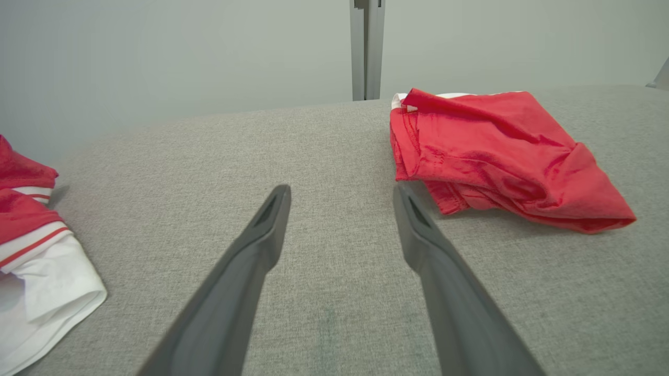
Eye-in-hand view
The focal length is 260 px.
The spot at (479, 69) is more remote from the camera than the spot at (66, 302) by 21 inches.
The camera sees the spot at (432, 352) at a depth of 5 inches.
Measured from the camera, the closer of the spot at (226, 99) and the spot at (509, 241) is the spot at (509, 241).
